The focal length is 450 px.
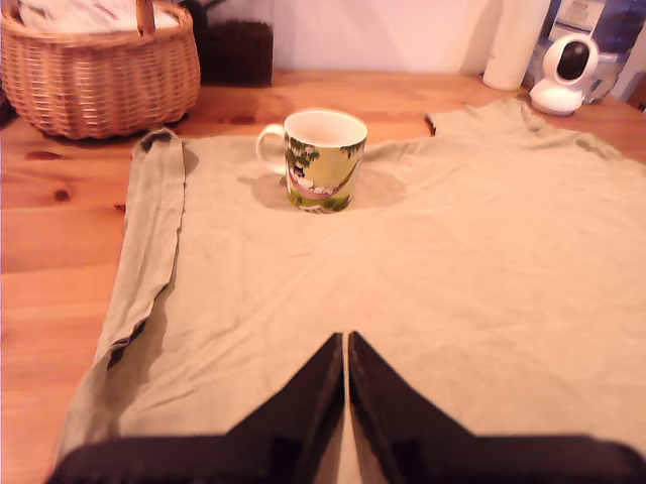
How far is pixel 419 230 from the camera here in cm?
45.9

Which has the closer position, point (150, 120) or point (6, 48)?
point (6, 48)

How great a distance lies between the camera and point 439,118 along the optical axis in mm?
685

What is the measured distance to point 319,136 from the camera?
18.95 inches

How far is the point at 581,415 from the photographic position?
0.31 metres

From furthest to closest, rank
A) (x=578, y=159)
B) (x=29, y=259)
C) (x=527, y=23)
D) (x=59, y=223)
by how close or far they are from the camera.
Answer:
(x=527, y=23) > (x=578, y=159) > (x=59, y=223) > (x=29, y=259)

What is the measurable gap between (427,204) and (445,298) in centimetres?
14.6

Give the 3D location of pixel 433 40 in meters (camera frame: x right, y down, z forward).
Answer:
(0.199, -0.381, 0.847)

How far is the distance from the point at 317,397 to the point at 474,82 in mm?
888

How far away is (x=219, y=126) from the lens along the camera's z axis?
60.6 centimetres

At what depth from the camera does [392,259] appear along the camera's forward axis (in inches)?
16.50

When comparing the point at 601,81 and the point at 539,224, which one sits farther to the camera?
the point at 601,81

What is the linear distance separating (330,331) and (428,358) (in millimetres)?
75

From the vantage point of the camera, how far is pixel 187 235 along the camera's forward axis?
41.6 centimetres

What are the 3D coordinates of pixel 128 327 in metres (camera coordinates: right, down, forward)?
(-0.135, 0.055, 0.312)

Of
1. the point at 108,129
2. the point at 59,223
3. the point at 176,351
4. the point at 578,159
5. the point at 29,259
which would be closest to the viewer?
the point at 176,351

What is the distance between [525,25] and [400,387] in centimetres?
85.6

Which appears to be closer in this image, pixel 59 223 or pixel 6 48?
pixel 59 223

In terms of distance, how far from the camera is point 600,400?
1.053 feet

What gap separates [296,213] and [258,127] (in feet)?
0.68

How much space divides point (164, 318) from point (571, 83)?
724mm

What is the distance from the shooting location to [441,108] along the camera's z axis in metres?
0.74

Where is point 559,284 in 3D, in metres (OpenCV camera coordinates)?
(0.212, 0.035, 0.415)
